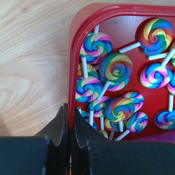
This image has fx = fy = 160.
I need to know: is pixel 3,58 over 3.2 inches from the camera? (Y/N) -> Y
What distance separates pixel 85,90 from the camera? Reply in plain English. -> Close to 5.3 inches.
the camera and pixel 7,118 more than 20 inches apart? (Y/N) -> N
